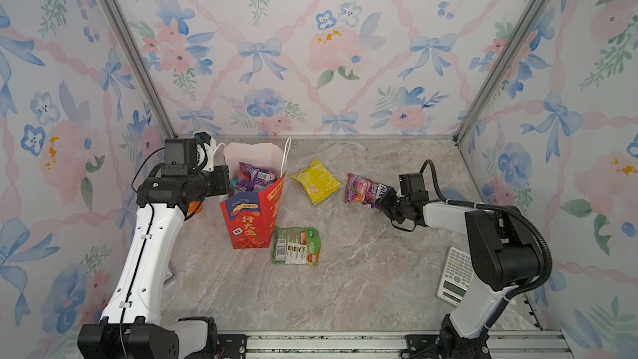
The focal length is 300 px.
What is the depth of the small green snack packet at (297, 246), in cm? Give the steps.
Edge pixels: (297, 227), (297, 265)
Real size: about 11.8 cm
Size in the image = 265 - 227 = 38 px
Distance = focal length * real size / size in the image = 300 * 11.8 / 38 = 93.2 cm
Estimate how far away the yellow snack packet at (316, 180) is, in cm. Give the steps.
Edge pixels: (305, 190), (328, 170)
Real size: about 11.3 cm
Size in the image = sqrt((328 - 305)^2 + (190 - 170)^2) = 30 px
Distance = focal length * real size / size in the image = 300 * 11.3 / 30 = 113.0 cm
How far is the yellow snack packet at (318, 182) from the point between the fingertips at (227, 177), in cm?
37.7
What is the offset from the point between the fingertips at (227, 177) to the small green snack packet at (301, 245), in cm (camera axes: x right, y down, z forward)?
19.4, 21.7, 15.0
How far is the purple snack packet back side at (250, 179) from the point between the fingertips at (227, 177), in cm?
9.7
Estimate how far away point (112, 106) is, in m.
0.888
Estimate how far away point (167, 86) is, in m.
1.080
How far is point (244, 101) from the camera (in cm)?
114.3
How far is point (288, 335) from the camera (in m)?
0.790
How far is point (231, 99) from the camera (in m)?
1.132
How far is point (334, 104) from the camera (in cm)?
115.7
